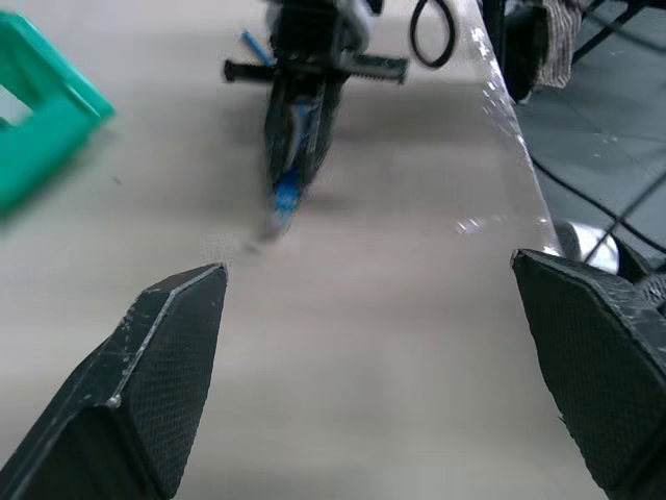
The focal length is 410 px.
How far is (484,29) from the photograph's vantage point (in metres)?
0.368

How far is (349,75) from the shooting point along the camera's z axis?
24.9 centimetres

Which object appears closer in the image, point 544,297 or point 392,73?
point 544,297

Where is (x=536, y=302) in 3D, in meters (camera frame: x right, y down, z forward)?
(0.045, 0.011, 0.090)

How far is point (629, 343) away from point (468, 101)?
0.284 meters

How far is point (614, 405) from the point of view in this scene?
65 millimetres

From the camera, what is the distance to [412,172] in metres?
0.259

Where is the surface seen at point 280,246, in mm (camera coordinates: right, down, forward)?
(-28, -3, 223)

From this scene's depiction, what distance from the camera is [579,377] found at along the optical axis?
74 millimetres

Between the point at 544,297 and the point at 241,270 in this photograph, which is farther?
the point at 241,270

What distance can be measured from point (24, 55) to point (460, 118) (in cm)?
29.1

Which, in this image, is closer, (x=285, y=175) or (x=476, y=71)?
(x=285, y=175)

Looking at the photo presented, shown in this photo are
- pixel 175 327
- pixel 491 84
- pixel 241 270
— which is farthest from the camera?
pixel 491 84

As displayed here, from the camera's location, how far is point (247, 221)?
234 millimetres

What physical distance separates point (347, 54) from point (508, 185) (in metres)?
0.127

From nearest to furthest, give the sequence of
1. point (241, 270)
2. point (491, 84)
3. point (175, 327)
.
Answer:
point (175, 327) < point (241, 270) < point (491, 84)

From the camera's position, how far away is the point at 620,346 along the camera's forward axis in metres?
0.063

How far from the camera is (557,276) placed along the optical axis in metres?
0.081

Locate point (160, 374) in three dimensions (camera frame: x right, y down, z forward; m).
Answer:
(-0.028, 0.020, 0.066)

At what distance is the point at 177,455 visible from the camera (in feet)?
0.228

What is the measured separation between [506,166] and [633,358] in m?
0.230
